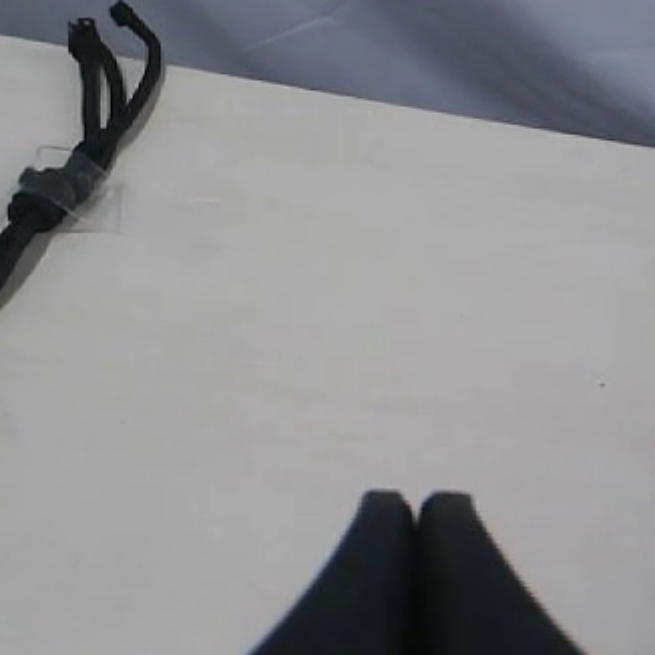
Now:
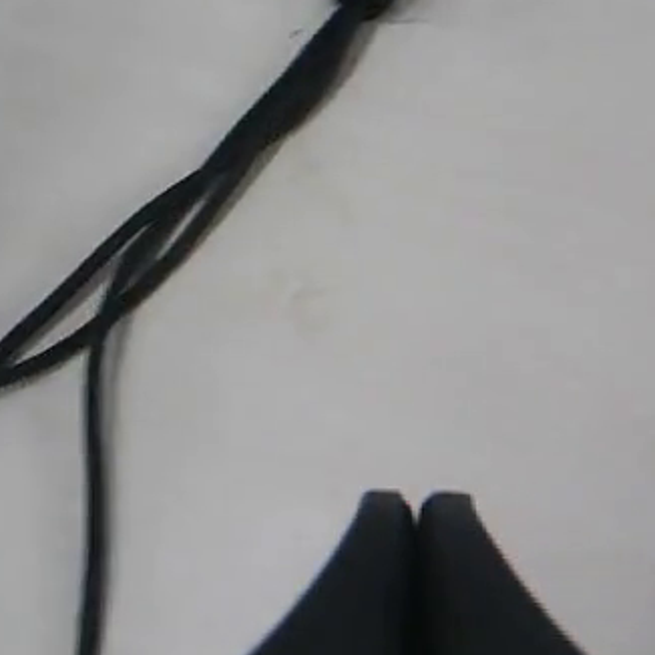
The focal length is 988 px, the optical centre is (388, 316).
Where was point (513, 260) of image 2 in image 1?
[175, 455]
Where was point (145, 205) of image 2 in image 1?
out of view
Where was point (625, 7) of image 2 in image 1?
[286, 211]
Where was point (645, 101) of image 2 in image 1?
[303, 295]
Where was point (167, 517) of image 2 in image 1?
out of view
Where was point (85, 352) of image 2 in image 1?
out of view
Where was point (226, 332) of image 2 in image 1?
out of view
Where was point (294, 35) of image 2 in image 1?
out of view
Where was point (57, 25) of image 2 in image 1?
out of view
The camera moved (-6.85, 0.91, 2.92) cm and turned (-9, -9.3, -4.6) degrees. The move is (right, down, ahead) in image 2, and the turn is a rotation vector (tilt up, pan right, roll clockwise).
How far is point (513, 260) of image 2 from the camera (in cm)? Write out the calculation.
Same point in image 1: (175, 455)
Lens distortion: small
With the camera's turn undone = (175, 455) rotated by (9, 9.3, 4.6) degrees = (336, 287)
Disparity in x = 336 - 513 = -177 px
Pixels from centre = 336 - 388 = -52 px
Depth = (focal length * move right - pixels from centre * move ahead) / disparity = (988 * (-6.85) - (-52) * 2.92) / (-177) = (-6767.8 - (-151.84)) / (-177) = -6615.96 / (-177) = 37.4 cm
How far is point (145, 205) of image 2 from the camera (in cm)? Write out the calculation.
Same point in image 1: out of view, so can't triangulate
Estimated depth ≈ 39.7 cm
